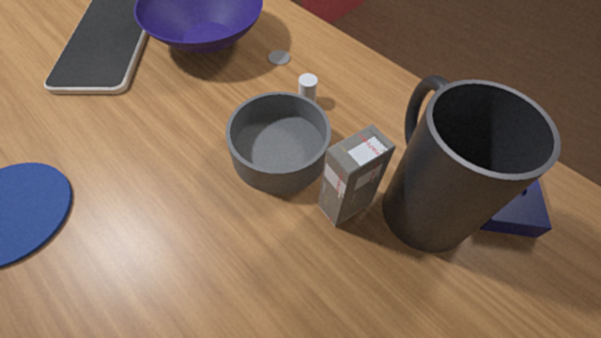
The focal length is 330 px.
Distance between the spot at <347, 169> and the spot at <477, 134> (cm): 9.7 cm
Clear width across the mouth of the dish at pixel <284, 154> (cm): 7.6 cm
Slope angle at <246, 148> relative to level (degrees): 0°
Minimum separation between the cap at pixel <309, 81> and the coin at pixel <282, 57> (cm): 4.7 cm
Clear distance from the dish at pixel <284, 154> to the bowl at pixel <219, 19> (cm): 7.0 cm
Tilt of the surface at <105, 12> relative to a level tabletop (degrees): 0°
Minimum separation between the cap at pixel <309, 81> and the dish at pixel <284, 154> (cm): 1.7 cm
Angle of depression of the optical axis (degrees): 57°
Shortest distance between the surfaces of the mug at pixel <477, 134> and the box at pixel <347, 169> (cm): 0.8 cm
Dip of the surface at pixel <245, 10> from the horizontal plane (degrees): 45°
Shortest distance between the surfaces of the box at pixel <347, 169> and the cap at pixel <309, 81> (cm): 9.1 cm
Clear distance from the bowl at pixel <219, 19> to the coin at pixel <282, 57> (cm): 3.1 cm
